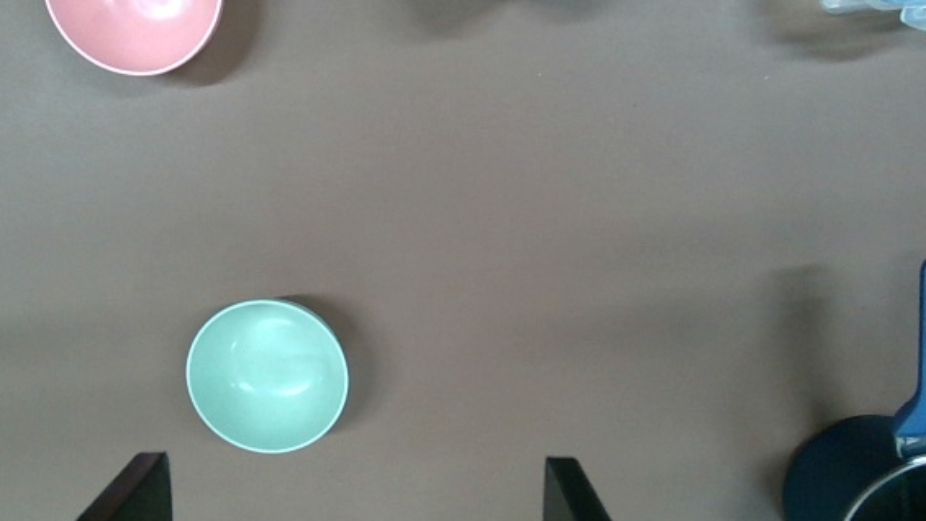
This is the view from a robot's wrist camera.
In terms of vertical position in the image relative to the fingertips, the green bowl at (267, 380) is further up.
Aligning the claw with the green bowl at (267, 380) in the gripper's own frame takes 11 cm to the left and 12 cm down.
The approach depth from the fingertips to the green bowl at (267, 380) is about 41 cm.
